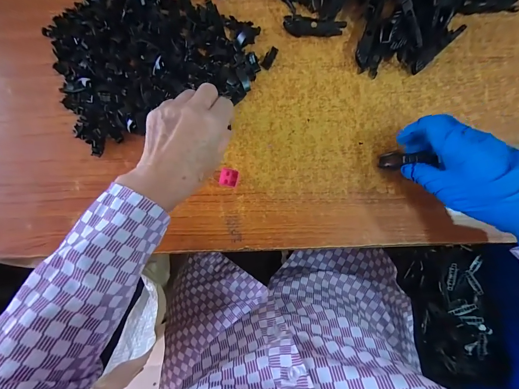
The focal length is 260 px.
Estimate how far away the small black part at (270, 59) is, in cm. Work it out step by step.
Edge pixels: (276, 47), (263, 68)
Real size ≈ 3.1 cm
Apparent size = √((276 - 263)² + (68 - 47)²) = 25 px
Distance from the camera = focal length · real size / apparent size = 260 · 3.1 / 25 = 32.2 cm
